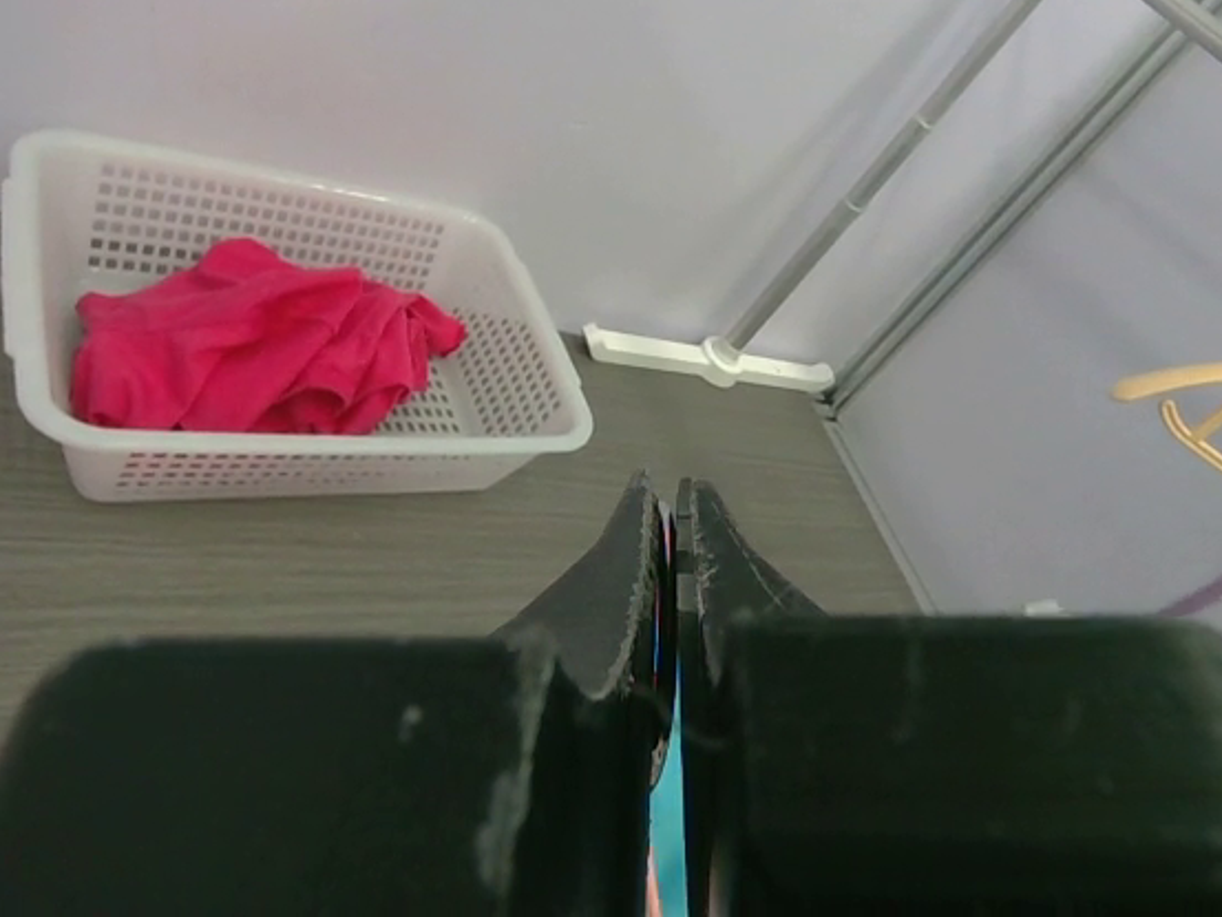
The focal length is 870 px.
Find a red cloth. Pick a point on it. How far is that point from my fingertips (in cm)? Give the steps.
Where the fingertips would meet: pixel (676, 497), depth ≈ 14.9 cm
Red cloth: pixel (248, 341), depth ≈ 55.5 cm
Ahead = object depth - fingertip depth = 55.5 - 14.9 = 40.6 cm
Right of the fingertips ≈ -28.5 cm
Down from the fingertips ≈ -5.0 cm
Distance = √(ahead² + right² + down²) = √(40.6² + (-28.5)² + (-5.0)²) = 49.9 cm
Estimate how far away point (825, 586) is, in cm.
84.9
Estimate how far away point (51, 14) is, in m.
0.539
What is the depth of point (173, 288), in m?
0.603
